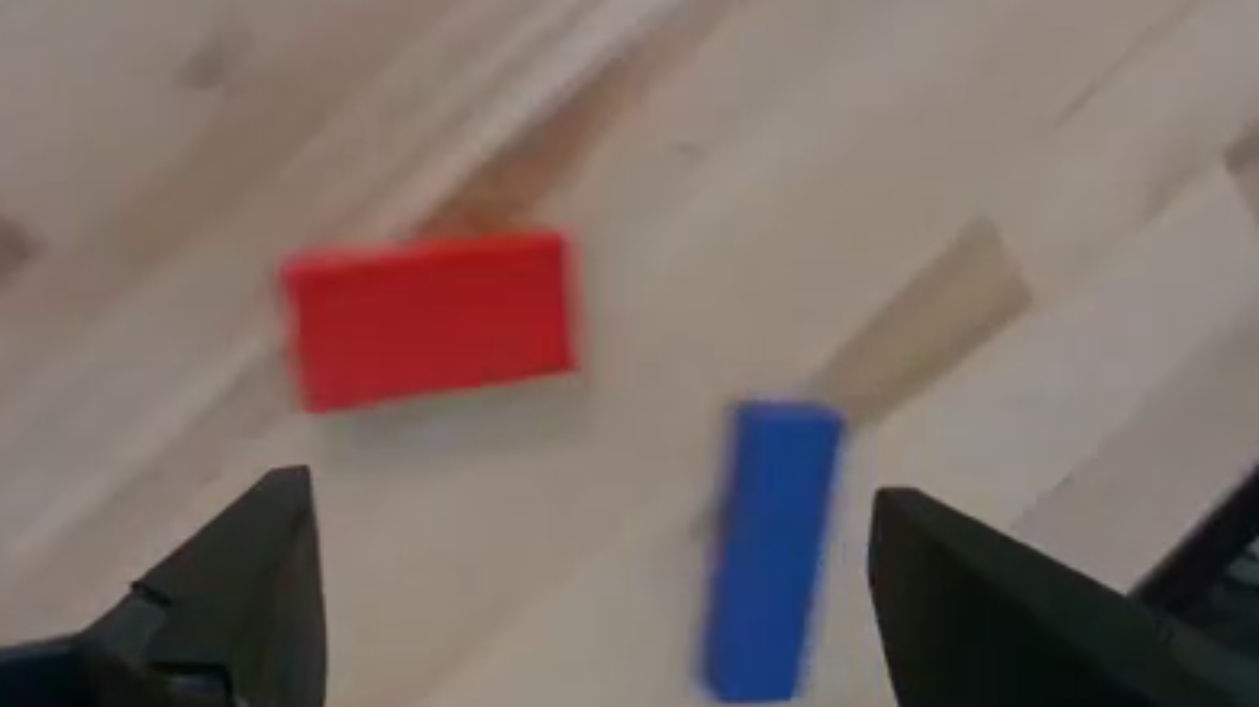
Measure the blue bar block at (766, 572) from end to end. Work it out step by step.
Real span ≈ 8.0 cm
Edge pixels: (749, 701), (790, 404)
Apparent span = √((790 - 749)² + (701 - 404)²) = 300 px
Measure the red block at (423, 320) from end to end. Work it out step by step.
Real span ≈ 5.9 cm
Edge pixels: (291, 334), (567, 305)
Apparent span = √((567 - 291)² + (334 - 305)²) = 278 px
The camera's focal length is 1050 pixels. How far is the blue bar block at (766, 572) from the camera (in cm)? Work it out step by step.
Distance from the camera = focal length × real span / apparent span = 1050 × 8.0 / 300 = 28.0 cm
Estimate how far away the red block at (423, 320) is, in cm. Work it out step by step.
Distance from the camera = focal length × real span / apparent span = 1050 × 5.9 / 278 = 22.3 cm
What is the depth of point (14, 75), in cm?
19.9
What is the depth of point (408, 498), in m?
0.244
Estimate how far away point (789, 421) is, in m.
0.261
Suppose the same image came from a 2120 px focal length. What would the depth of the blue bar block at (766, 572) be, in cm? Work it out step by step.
Distance from the camera = focal length × real span / apparent span = 2120 × 8.0 / 300 = 56.5 cm
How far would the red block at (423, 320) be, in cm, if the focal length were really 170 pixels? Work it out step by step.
Distance from the camera = focal length × real span / apparent span = 170 × 5.9 / 278 = 3.6 cm
